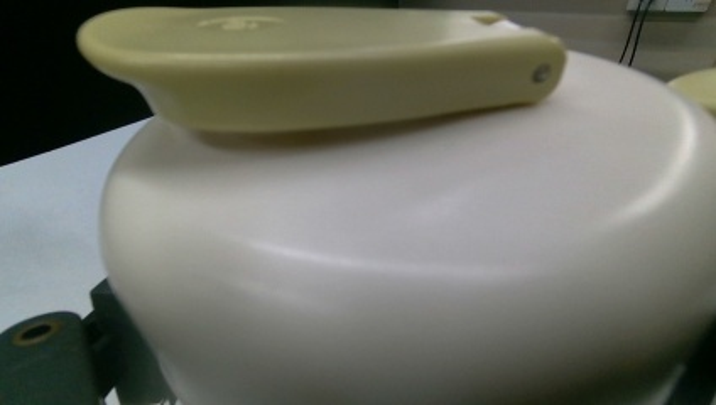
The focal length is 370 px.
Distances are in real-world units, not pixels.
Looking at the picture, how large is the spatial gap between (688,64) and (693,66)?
1.3 cm

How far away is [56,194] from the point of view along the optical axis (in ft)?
0.874

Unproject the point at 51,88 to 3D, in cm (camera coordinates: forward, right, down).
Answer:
(63.4, -53.2, -20.1)

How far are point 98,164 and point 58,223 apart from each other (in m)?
0.084

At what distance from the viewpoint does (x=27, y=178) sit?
0.959 ft

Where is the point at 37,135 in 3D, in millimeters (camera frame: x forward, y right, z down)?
(643, -563, -120)

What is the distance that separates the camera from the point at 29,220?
0.241 metres

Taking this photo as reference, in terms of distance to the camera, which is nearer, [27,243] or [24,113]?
[27,243]

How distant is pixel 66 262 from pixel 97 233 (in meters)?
0.025

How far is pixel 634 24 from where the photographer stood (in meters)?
0.975

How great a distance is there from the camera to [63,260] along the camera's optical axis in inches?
8.09

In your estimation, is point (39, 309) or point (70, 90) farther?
point (70, 90)

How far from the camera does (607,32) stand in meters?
1.010

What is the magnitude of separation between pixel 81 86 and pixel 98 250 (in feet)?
2.043

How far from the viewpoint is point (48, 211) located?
249 mm

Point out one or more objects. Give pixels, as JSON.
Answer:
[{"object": "yellow lever", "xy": [321, 64]}]

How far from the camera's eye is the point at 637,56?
1016mm

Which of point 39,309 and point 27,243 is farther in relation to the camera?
point 27,243
